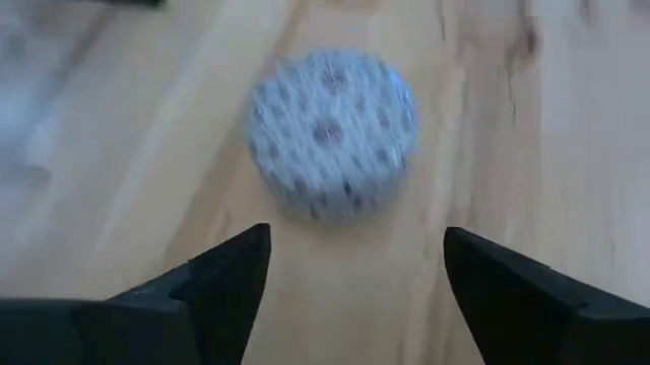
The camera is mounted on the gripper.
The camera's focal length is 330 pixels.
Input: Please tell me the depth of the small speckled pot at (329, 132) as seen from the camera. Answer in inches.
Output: Looks like 4.8in.
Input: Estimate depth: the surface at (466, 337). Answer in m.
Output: 0.122m from the camera.
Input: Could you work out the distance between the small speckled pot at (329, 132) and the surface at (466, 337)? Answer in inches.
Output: I'd say 3.6in.
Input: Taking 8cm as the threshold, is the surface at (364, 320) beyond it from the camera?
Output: yes
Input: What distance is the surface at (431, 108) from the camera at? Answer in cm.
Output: I'd say 16.8cm.
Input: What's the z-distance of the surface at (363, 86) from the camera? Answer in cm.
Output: About 13.1cm from the camera.
